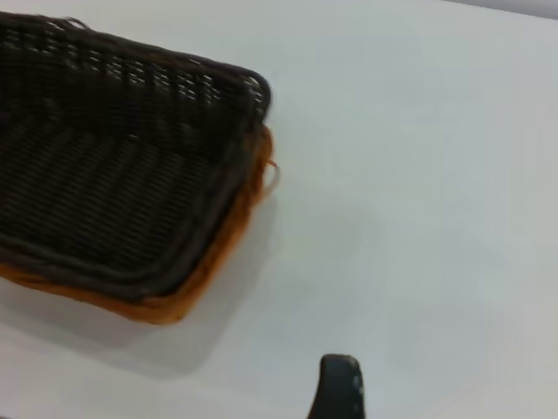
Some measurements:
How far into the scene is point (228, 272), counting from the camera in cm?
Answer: roughly 54.6cm
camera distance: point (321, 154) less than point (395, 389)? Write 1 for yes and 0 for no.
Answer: 0
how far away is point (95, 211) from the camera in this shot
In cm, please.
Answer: roughly 54.7cm
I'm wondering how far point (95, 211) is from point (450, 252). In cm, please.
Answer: roughly 31.2cm
